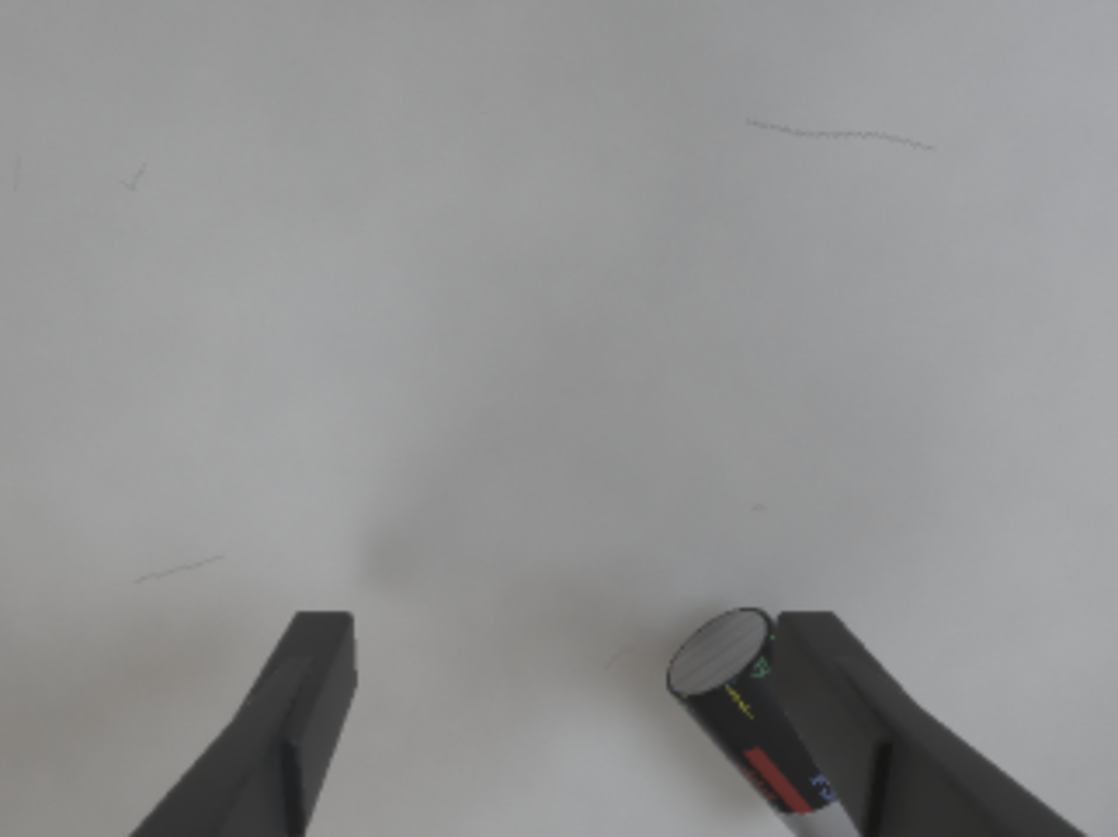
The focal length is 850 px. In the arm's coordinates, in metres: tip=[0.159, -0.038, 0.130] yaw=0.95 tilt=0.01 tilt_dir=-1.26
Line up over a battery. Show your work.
Battery: at (758, 731)
Going straight down, the gripper lands at: (554, 574)
Offset right in the picture ≈ 0.040 m
Offset up in the picture ≈ -0.023 m
Picture right, in the arm's axes = (cos(yaw), sin(yaw)) = (cos(0.95), sin(0.95)) = (0.582, 0.813)
Picture up, in the arm's axes = (-sin(yaw), cos(yaw)) = (-0.813, 0.582)
Move = offset right × picture right + offset up × picture up = 0.040 × (0.582, 0.813) + (-0.023) × (-0.813, 0.582) = (0.042, 0.019) m
New position = tip + move = (0.159, -0.038) + (0.042, 0.019) = (0.201, -0.019) m
Length of the move = √(0.042² + 0.019²) = 0.046 m
Lined up before the move (within 0.02 m)? 0.046 ≥ 0.02, so no
